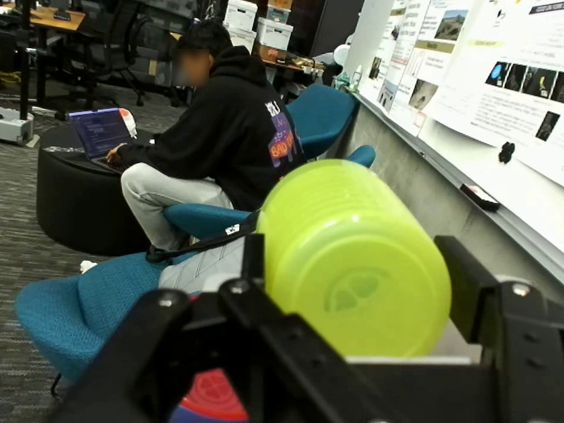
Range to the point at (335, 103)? 284.3 centimeters from the camera.
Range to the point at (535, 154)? 104.5 centimeters from the camera.
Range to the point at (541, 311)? 11.2 centimeters from the camera.
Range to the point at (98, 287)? 106.4 centimeters from the camera.
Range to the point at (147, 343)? 9.5 centimeters from the camera.
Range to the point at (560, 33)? 106.0 centimeters from the camera.
